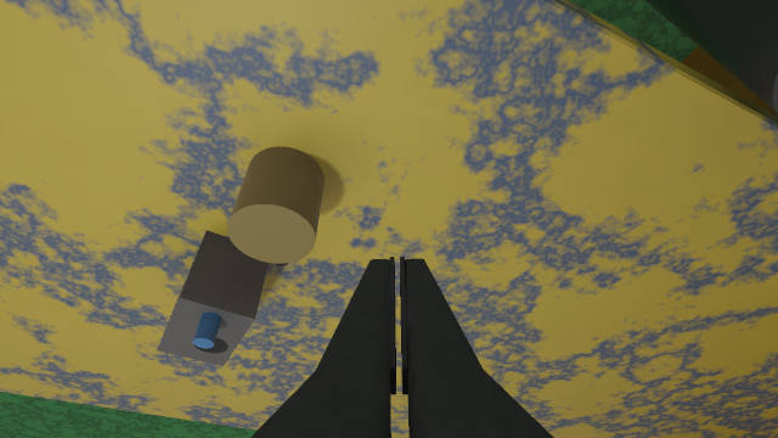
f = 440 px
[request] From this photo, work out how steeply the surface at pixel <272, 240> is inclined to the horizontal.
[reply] Roughly 0 degrees
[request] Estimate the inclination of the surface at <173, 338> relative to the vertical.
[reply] Roughly 90 degrees
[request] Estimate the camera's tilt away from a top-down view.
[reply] Roughly 45 degrees
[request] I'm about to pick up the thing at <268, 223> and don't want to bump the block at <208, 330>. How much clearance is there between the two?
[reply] Roughly 0.061 m
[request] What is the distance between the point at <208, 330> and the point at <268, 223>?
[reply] Roughly 0.109 m
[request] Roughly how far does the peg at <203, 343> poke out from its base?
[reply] Roughly 0.023 m
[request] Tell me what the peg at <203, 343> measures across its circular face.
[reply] Roughly 0.015 m
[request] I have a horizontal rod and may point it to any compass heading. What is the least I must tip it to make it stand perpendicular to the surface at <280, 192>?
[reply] Roughly 0 degrees
